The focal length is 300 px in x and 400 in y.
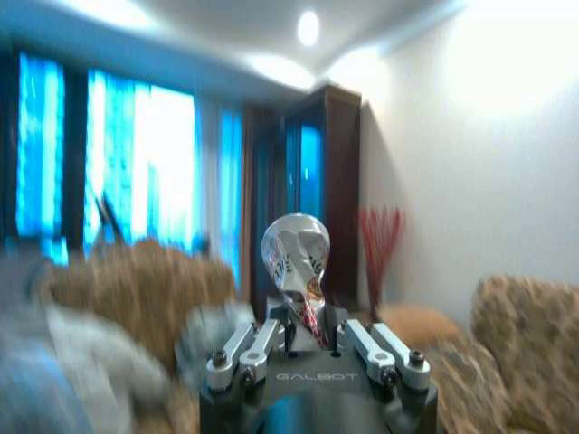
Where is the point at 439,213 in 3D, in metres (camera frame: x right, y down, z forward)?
(1.075, -0.036, 2.142)

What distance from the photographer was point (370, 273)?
2.393 m

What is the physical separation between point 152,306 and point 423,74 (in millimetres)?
2255

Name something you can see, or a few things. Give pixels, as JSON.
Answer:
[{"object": "crumpled grey-white wrapper", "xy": [294, 254]}]

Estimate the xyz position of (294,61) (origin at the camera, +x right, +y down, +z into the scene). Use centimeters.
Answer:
(2.4, -131.4, 324.6)

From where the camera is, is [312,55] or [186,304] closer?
[186,304]

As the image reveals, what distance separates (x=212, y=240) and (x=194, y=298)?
2.185m

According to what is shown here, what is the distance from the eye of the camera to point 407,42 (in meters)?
2.420

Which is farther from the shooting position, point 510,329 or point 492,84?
point 492,84

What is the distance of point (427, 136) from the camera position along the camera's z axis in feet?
7.370

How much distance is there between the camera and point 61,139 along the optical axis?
9.902 feet

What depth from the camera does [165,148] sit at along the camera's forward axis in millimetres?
3554

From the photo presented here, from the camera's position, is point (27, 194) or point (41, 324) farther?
point (27, 194)

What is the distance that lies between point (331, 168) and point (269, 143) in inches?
48.27

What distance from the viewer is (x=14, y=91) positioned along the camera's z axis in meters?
2.826

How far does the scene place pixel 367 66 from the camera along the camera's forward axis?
9.098ft

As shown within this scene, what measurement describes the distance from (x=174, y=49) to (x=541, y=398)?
3.121 metres

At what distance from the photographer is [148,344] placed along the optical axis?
58.80 inches
